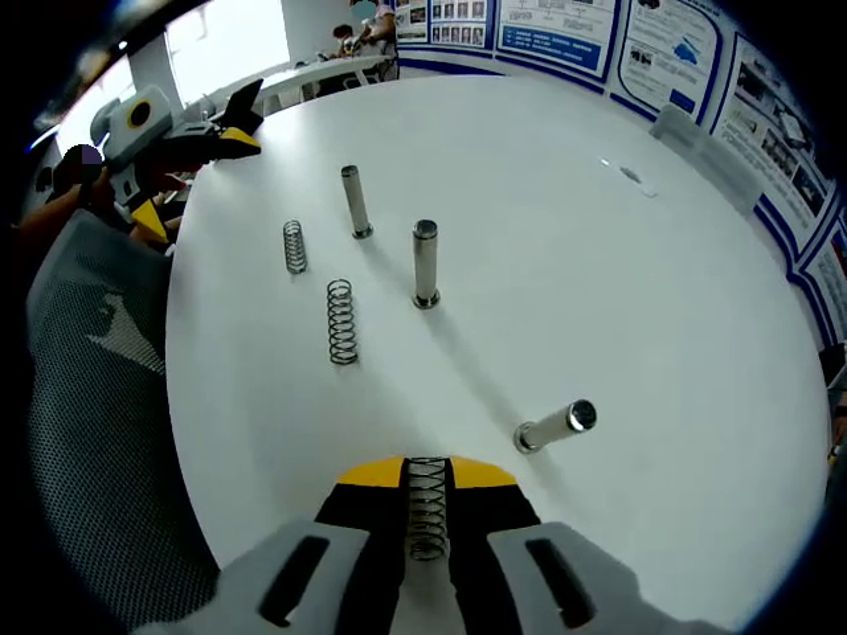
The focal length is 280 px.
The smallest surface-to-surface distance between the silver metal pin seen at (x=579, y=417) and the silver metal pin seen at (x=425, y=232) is 3 inches.
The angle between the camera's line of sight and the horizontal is 59 deg.
